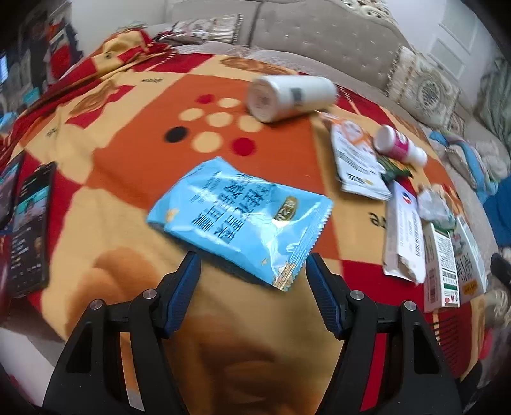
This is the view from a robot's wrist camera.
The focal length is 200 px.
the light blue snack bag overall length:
10.5 cm
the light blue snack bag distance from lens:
12.8 cm
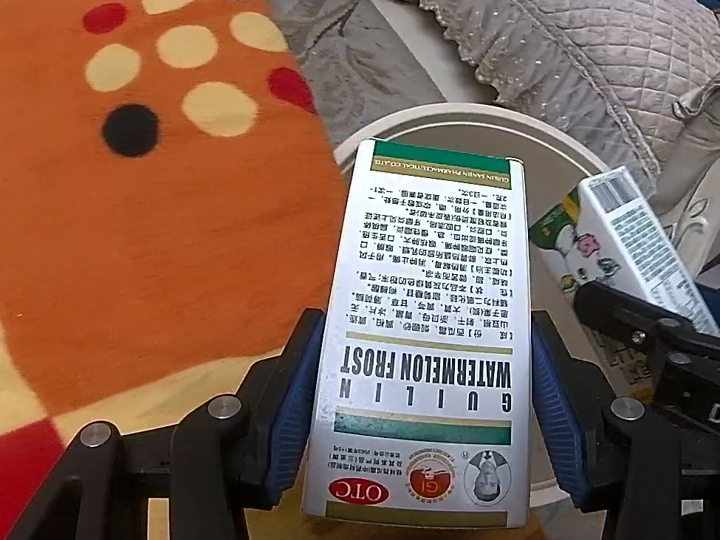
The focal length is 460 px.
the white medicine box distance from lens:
10.6 cm
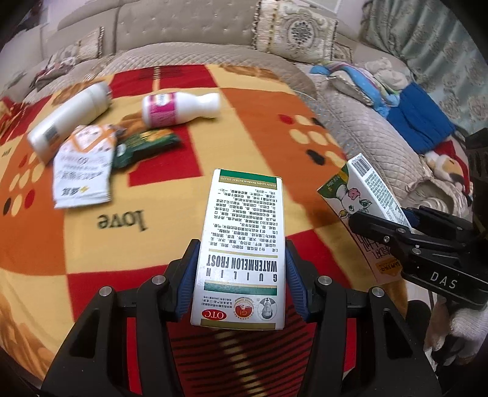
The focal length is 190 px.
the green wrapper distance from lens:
19.2 cm
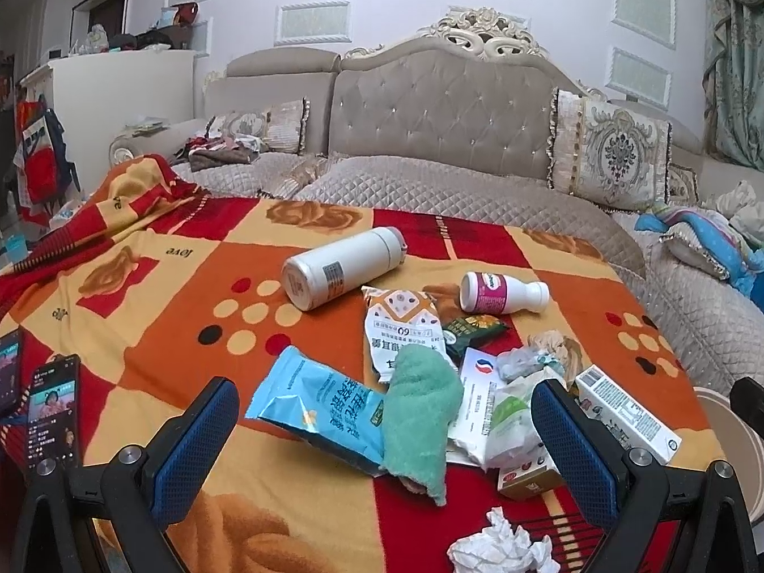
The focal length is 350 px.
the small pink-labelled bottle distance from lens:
39.3 cm
